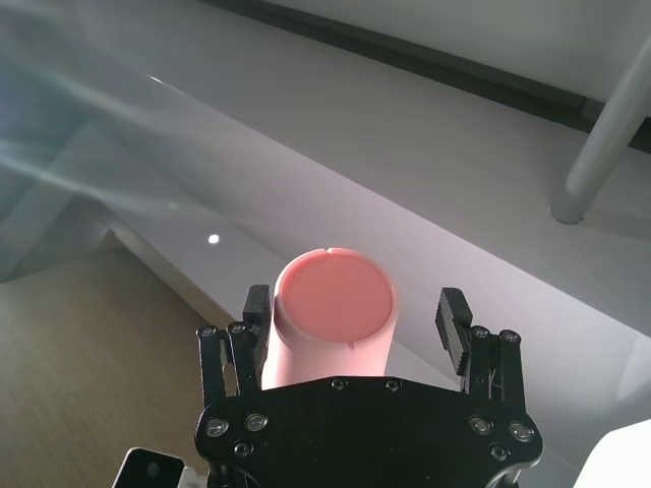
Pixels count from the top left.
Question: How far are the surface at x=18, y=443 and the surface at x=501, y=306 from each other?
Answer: 1110 mm.

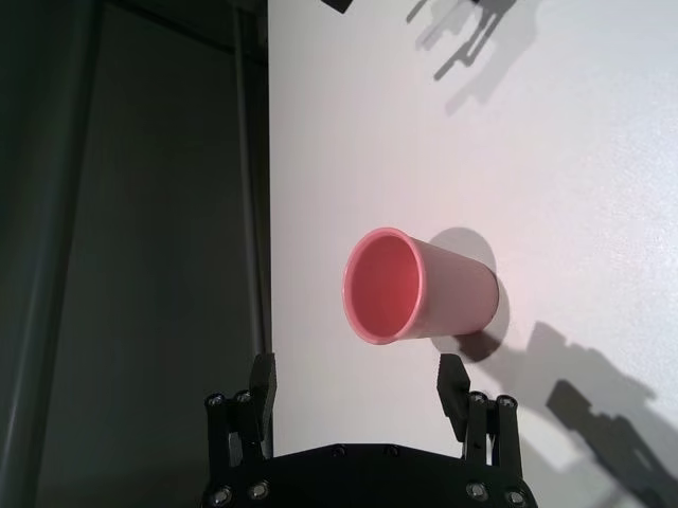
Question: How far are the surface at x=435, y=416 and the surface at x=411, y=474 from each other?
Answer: 203 mm.

